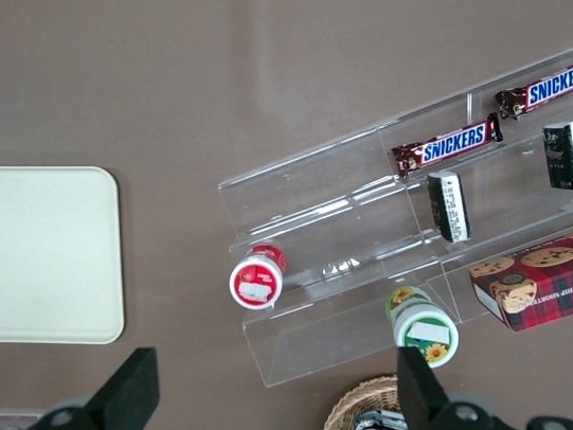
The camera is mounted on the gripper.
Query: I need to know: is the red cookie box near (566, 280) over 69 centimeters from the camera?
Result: no
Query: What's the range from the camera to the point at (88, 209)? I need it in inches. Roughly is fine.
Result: about 24 inches
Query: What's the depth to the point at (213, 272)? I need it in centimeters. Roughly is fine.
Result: about 61 centimeters
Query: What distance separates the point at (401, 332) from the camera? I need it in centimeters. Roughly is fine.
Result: about 35 centimeters
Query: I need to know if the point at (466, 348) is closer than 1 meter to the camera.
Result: yes
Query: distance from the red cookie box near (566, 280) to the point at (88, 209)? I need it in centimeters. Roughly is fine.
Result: about 58 centimeters
